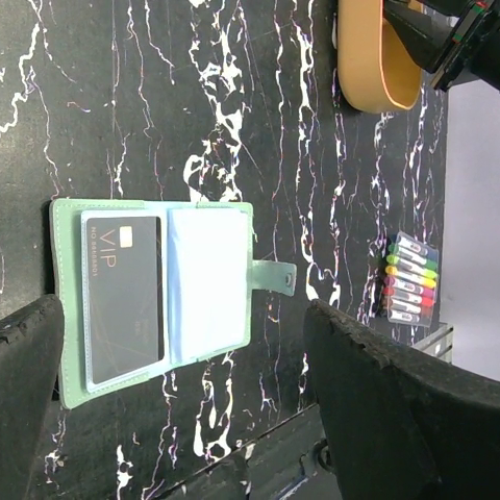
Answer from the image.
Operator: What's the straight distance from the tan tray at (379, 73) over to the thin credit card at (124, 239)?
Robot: Straight line: 27.9 centimeters.
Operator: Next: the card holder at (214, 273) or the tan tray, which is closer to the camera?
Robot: The card holder.
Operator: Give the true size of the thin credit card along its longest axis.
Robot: Looks like 8.5 centimeters.
